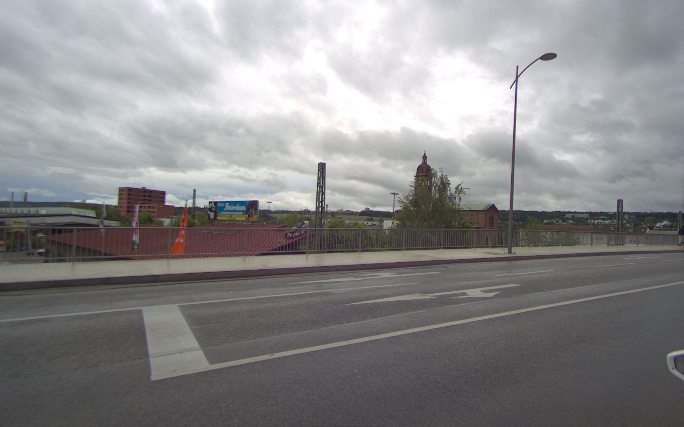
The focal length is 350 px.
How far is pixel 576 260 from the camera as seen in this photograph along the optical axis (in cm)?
1259

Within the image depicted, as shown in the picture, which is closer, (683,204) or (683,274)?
(683,274)

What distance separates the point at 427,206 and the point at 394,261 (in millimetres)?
18362

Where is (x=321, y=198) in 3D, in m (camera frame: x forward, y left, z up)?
(22.23, 1.45, 1.08)

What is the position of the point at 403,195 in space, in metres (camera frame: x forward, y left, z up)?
(32.32, -5.43, 1.85)

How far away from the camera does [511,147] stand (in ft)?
54.4

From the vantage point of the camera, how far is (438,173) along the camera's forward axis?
1096 inches

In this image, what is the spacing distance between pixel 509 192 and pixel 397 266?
10.6 m

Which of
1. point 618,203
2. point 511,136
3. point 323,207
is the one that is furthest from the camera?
point 618,203

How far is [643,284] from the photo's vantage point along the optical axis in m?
7.07

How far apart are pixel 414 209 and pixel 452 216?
373 centimetres

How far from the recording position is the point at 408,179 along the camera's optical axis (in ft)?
101

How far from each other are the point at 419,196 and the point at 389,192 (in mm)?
17674

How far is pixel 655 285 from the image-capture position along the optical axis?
7095 millimetres

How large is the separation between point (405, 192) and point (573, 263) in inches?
742

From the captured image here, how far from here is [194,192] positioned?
73408 mm

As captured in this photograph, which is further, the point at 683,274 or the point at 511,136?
the point at 511,136

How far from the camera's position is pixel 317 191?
21.7 m

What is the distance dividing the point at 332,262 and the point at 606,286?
18.7ft

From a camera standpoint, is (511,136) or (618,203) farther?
(618,203)

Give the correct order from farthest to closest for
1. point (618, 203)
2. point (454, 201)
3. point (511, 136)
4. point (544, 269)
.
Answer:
point (618, 203) → point (454, 201) → point (511, 136) → point (544, 269)

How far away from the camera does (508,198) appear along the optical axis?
1658cm

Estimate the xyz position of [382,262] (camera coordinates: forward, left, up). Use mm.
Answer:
(9553, -1018, -1210)
